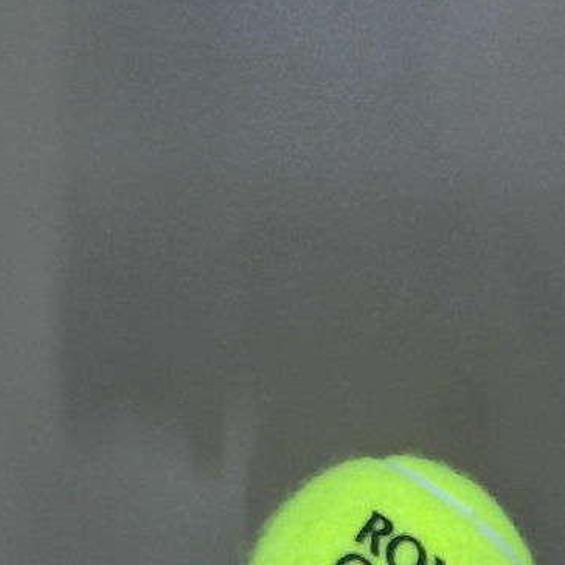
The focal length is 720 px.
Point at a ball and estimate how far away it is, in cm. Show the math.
Pixel: (391, 516)
Endpoints: (272, 516), (506, 516)
Apparent span = 506 - 272 = 234 px
Actual span: about 5.5 cm
Depth = focal length * actual span / apparent span = 720 * 5.5 / 234 = 16.9 cm
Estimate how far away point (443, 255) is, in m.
0.216
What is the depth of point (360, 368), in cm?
21.1
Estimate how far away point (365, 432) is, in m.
0.209
